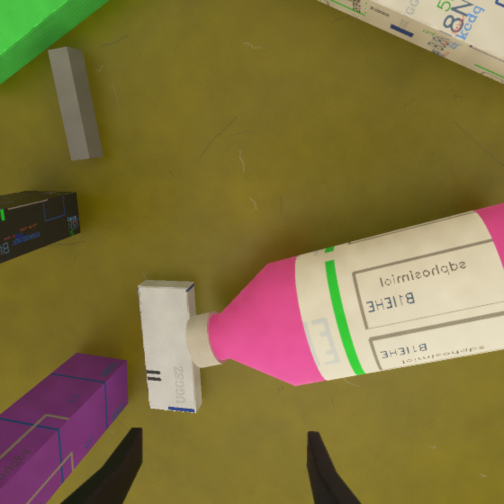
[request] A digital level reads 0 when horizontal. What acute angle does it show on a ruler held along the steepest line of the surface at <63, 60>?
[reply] 0 degrees.
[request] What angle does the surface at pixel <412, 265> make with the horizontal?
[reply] 44 degrees.
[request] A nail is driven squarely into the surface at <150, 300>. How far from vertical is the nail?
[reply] 0 degrees.
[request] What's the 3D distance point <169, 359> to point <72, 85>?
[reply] 174 mm.
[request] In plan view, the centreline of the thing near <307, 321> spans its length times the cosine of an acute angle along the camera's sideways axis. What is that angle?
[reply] 18 degrees.
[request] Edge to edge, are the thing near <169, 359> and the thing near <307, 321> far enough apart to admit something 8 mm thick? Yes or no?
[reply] Yes.
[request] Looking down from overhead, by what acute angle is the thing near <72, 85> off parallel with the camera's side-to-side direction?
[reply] 83 degrees.
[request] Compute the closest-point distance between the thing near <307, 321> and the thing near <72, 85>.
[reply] 110 mm.
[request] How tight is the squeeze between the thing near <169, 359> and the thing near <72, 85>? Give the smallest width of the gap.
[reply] 82 mm.
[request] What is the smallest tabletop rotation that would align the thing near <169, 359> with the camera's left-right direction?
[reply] 88 degrees.
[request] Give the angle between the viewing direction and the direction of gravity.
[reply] 19 degrees.
